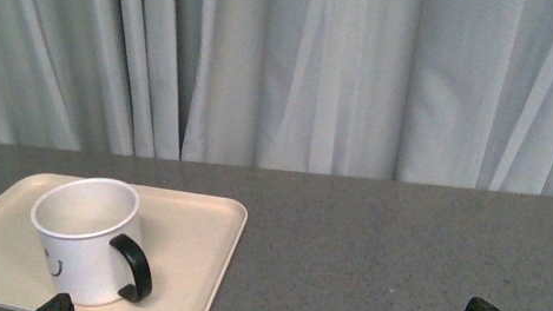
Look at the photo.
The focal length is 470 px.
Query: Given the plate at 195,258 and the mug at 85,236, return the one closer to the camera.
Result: the mug
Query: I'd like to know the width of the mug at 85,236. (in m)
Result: 0.086 m
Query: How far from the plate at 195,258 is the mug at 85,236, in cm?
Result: 14.1 cm
